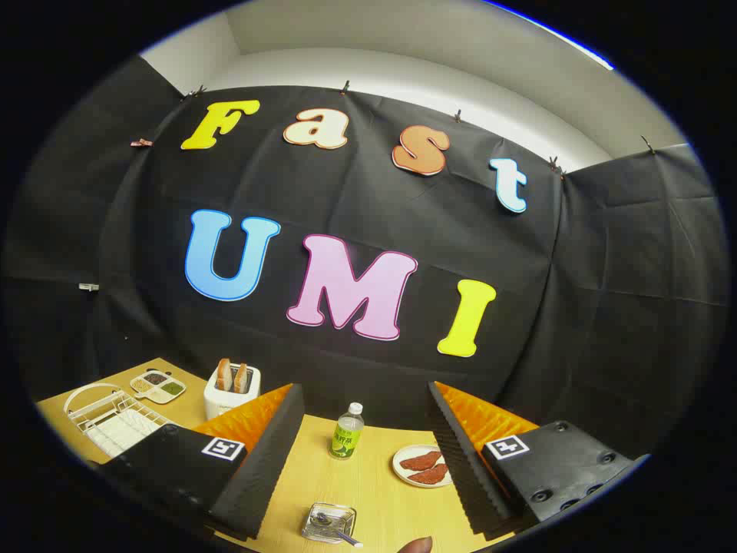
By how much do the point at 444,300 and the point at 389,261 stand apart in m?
0.231

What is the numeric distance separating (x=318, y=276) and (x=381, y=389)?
464 mm

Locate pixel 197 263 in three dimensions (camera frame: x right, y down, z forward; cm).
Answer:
(-55.4, -5.4, 68.2)

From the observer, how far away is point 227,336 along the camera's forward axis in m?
0.694

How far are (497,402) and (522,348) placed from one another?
0.281m

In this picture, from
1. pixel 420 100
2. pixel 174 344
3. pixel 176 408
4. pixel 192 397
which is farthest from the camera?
pixel 420 100

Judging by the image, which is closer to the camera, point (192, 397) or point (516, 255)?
point (192, 397)

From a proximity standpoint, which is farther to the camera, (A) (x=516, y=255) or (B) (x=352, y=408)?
(A) (x=516, y=255)

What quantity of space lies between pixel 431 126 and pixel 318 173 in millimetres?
497

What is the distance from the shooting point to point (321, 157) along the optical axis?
73.4 cm

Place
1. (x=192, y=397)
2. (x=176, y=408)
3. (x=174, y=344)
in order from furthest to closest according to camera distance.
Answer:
(x=174, y=344), (x=192, y=397), (x=176, y=408)

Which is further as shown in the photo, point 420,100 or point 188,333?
point 420,100

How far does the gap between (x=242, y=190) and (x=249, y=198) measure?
0.048 m

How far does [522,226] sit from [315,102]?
975 millimetres

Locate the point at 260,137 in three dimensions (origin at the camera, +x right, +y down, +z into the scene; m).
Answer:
(-0.384, -0.577, 0.707)

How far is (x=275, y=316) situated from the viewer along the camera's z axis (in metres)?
0.714

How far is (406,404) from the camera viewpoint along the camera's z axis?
2.496ft

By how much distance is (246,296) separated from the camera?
2.308ft

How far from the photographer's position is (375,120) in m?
0.758

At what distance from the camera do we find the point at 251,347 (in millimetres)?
703

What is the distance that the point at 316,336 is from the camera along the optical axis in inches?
28.69

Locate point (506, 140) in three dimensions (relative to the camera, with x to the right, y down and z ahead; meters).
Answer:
(0.607, -0.704, 0.833)

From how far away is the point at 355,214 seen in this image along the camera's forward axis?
2.448ft
